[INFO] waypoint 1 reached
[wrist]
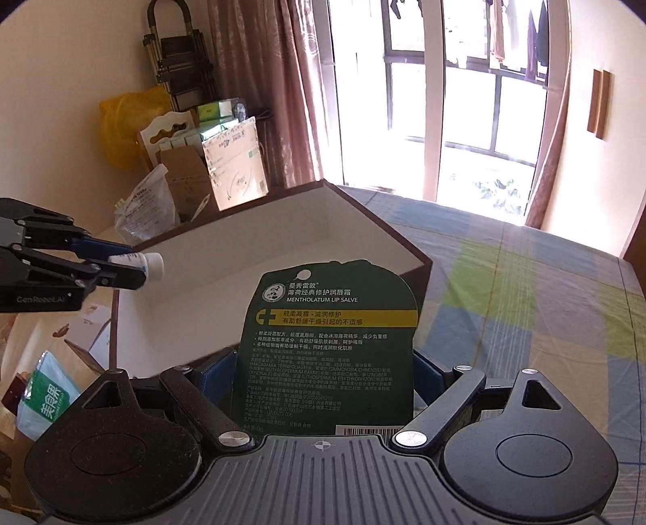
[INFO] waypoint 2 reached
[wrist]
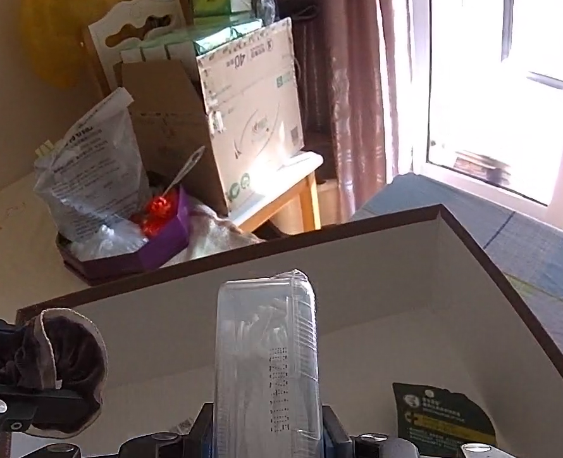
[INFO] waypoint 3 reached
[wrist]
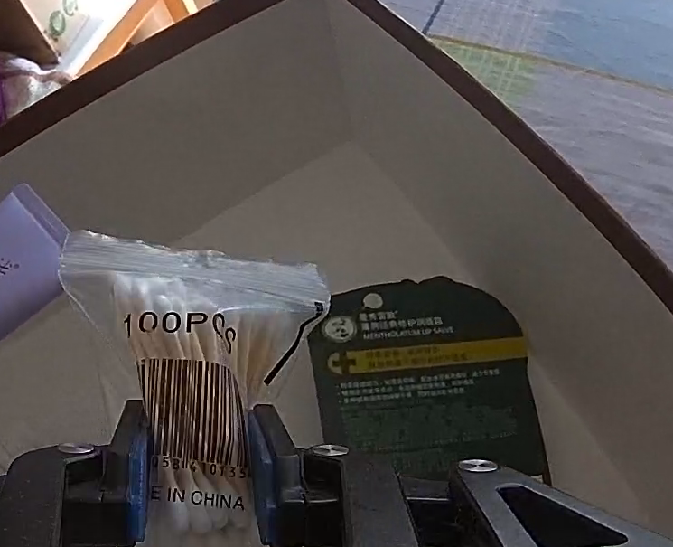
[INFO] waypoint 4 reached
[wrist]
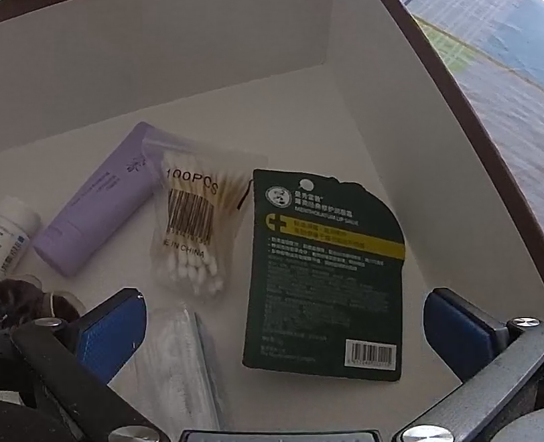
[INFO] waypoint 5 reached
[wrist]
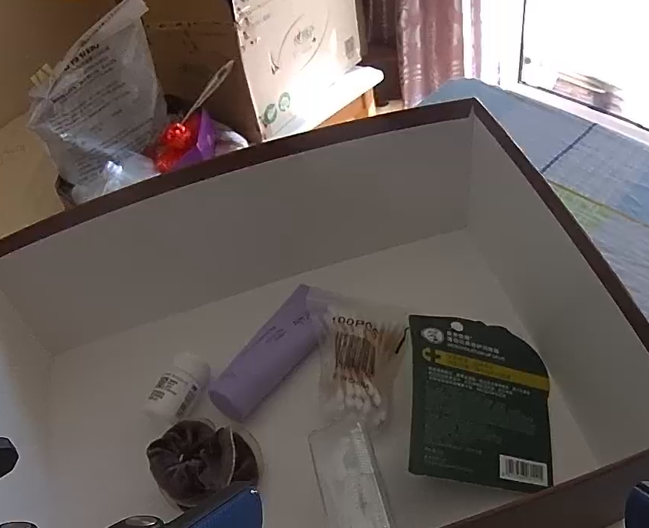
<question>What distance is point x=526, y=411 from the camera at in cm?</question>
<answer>The camera is 31.0 cm from point x=526, y=411.</answer>
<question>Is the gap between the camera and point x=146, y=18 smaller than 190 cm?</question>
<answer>yep</answer>
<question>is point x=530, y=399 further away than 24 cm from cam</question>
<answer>yep</answer>
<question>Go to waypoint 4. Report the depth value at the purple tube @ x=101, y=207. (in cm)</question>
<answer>It's roughly 27.2 cm from the lens.</answer>
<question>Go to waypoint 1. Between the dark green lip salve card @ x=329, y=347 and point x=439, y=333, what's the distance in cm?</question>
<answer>About 28.4 cm apart.</answer>
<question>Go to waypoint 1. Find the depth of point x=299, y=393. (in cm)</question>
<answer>Roughly 12.2 cm from the viewpoint.</answer>
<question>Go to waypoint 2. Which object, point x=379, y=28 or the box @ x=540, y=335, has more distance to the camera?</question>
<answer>Point x=379, y=28, by depth.</answer>
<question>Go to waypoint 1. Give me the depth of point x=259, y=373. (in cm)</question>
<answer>12.8 cm, roughly.</answer>
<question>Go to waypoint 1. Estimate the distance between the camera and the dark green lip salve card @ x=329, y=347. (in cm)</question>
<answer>I'd estimate 13.1 cm.</answer>
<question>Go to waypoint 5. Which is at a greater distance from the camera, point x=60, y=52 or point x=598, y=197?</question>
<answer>That's point x=60, y=52.</answer>
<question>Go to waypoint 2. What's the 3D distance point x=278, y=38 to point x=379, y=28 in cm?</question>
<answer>It's about 35.5 cm.</answer>
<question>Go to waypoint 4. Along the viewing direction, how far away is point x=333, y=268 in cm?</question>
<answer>About 25.4 cm.</answer>
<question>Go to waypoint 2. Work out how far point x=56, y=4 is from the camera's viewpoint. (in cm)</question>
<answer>It's roughly 112.1 cm from the lens.</answer>
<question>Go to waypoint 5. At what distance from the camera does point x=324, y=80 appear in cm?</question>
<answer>About 125.9 cm.</answer>
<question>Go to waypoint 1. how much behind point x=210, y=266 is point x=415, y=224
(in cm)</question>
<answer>By about 9.4 cm.</answer>
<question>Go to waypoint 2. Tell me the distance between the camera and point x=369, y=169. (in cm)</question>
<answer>157.9 cm.</answer>
